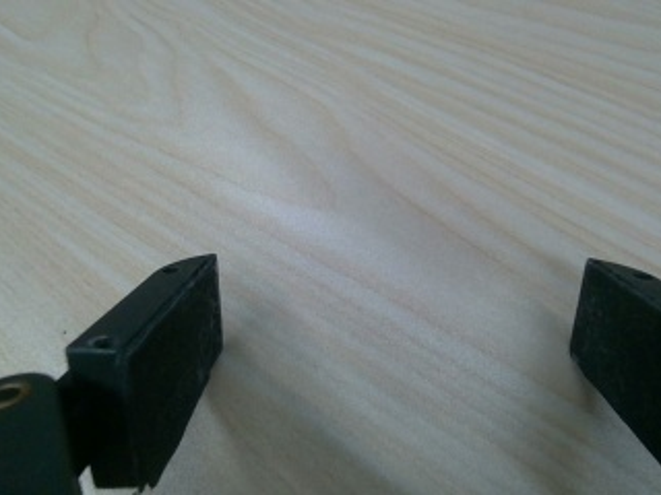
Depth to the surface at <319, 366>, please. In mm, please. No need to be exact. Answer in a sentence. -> The camera sees the surface at <319, 366> at a depth of 100 mm.
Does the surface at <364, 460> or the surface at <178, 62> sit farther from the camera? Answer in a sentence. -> Between the surface at <364, 460> and the surface at <178, 62>, the greater distance from the camera belongs to the surface at <178, 62>.
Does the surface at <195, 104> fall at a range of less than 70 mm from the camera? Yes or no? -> No.
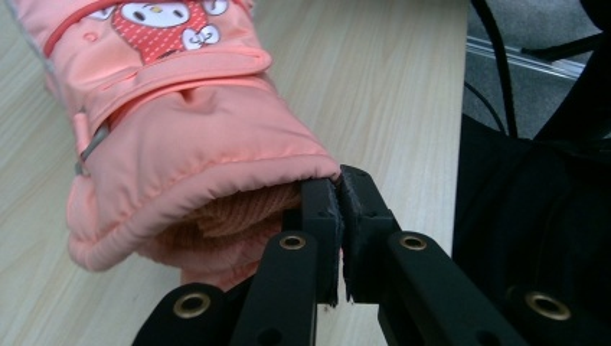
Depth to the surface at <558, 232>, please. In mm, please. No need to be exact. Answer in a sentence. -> The camera sees the surface at <558, 232> at a depth of 256 mm.
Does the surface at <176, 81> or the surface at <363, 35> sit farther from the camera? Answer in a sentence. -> Between the surface at <176, 81> and the surface at <363, 35>, the greater distance from the camera belongs to the surface at <363, 35>.
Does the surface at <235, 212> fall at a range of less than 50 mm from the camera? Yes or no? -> No.
